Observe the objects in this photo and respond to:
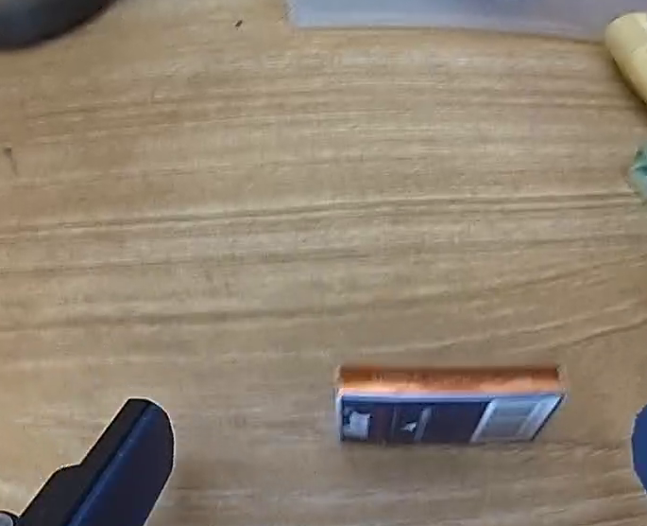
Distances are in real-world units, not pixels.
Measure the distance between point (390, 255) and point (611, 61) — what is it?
0.494 ft

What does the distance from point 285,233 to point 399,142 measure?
2.11 inches

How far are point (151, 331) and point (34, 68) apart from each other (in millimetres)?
158

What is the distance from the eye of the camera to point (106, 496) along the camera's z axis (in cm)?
8.4

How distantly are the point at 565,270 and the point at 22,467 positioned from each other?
0.522 ft

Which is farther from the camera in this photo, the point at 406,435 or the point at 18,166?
the point at 18,166

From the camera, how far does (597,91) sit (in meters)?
0.210

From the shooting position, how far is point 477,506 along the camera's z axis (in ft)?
0.393

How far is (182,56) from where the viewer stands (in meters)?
0.228

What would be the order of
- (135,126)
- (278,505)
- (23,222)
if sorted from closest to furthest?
(278,505)
(23,222)
(135,126)

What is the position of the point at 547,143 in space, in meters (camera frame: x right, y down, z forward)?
(0.078, -0.042, 0.191)

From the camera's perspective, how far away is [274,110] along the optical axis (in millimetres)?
204

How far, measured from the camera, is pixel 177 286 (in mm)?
160

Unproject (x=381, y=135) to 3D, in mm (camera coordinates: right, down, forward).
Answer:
(19, -43, 194)

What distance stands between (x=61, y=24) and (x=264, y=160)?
0.464 feet

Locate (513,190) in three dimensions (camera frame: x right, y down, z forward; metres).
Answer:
(0.060, -0.023, 0.177)

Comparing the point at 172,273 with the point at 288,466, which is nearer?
the point at 288,466

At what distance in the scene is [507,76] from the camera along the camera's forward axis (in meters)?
0.215

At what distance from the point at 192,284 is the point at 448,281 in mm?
71

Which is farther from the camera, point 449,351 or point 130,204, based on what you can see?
point 130,204

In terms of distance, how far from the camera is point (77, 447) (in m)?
0.132

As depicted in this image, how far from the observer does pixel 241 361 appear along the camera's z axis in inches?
5.72

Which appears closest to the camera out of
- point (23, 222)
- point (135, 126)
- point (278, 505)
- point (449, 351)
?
point (278, 505)
